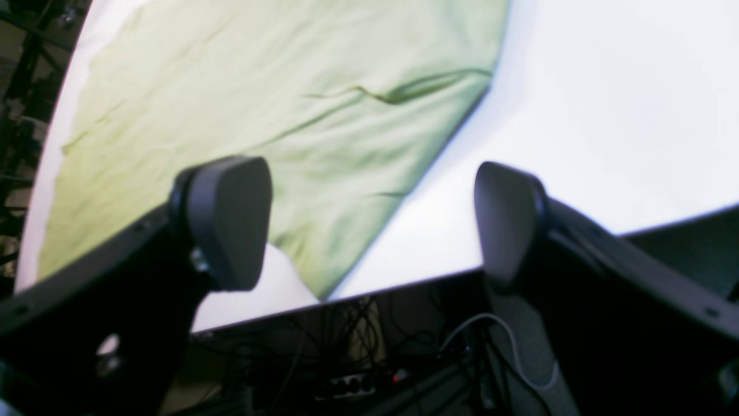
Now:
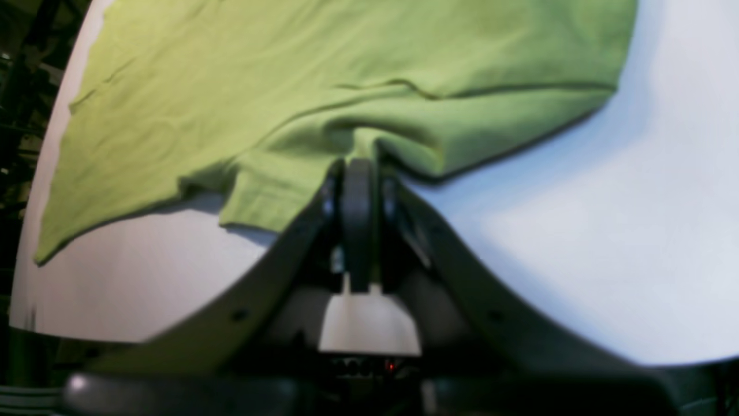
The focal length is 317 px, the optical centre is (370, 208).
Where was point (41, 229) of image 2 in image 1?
[39, 265]
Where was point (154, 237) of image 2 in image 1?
hidden
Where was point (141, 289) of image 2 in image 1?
hidden
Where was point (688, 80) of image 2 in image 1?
[544, 68]
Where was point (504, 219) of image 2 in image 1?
[435, 181]
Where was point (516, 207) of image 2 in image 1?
[442, 171]
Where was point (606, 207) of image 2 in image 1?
[500, 161]
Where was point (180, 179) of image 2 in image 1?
hidden
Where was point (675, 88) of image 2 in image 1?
[536, 74]
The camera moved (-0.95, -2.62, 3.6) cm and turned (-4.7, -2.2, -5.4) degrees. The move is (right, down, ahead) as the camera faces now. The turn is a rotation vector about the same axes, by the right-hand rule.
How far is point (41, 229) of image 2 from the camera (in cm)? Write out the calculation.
Same point in image 1: (39, 265)
Lens distortion: small
With the camera's turn undone = (39, 265) rotated by (4.7, 2.2, 5.4) degrees = (63, 208)
Disparity in x = 63 - 41 = 22 px
Pixels from centre = 63 - 370 = -307 px
Depth = (focal length · move right - pixels from centre · move ahead) / disparity = (317 · (-0.95) - (-307) · 3.6) / 22 = (-301.15 - (-1105.2)) / 22 = 804.05 / 22 = 36.5 cm
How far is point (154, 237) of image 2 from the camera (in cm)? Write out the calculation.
Same point in image 1: hidden, so can't triangulate
Estimated depth ≈ 23.4 cm
